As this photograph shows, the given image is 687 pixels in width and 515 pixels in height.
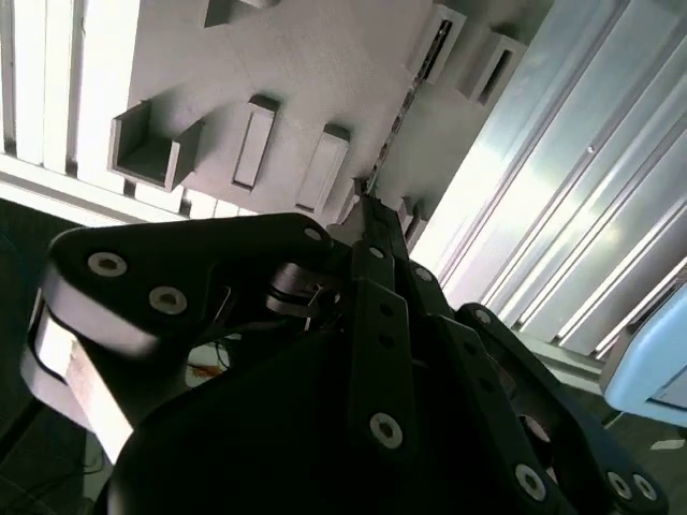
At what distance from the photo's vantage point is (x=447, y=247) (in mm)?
312

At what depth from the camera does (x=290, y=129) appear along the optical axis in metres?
0.264

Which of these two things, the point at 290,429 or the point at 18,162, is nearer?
the point at 290,429

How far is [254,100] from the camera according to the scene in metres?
0.250

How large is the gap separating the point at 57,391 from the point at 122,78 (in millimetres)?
232

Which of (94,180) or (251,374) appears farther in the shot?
(94,180)

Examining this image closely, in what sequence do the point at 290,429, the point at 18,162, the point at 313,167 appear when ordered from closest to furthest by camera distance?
the point at 290,429, the point at 313,167, the point at 18,162

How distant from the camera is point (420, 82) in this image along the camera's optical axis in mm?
230

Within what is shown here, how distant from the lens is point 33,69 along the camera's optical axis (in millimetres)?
256

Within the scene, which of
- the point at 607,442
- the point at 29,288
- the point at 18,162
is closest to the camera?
the point at 607,442

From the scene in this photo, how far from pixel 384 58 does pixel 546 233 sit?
0.168 m

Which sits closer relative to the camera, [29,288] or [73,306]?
[73,306]

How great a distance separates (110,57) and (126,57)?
1.0 cm

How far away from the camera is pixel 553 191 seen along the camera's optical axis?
287mm

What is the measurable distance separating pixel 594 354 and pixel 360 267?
1.126 ft

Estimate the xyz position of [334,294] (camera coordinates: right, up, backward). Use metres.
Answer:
(-0.002, -0.011, -0.117)

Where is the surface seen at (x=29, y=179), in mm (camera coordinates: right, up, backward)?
(-220, 52, -296)

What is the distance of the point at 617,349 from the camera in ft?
1.073

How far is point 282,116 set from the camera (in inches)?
10.23

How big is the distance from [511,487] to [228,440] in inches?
1.71

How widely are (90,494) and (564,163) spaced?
2.277 m

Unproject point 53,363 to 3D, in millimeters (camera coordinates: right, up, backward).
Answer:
(-56, -21, -82)

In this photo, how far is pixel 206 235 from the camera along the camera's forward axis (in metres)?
0.097
